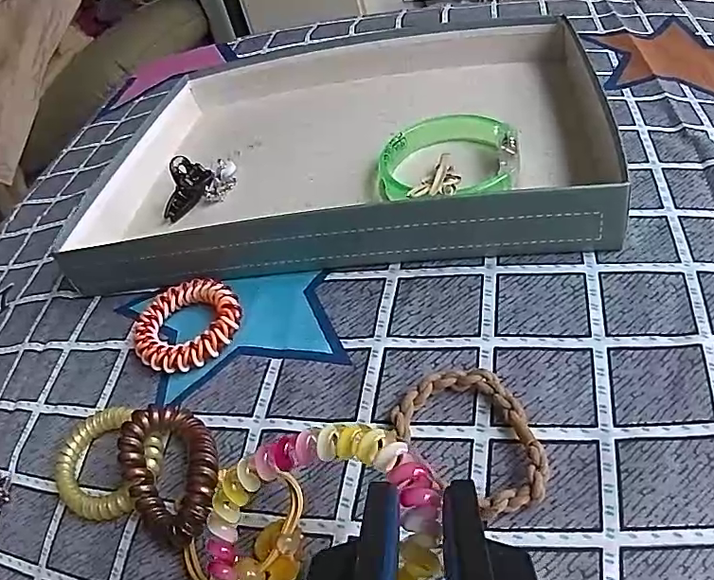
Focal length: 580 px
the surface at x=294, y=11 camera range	112.1 cm
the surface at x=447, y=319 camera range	23.3 cm
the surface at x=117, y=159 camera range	35.3 cm
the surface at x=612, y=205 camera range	21.8 cm
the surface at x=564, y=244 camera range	23.8 cm
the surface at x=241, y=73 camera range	42.5 cm
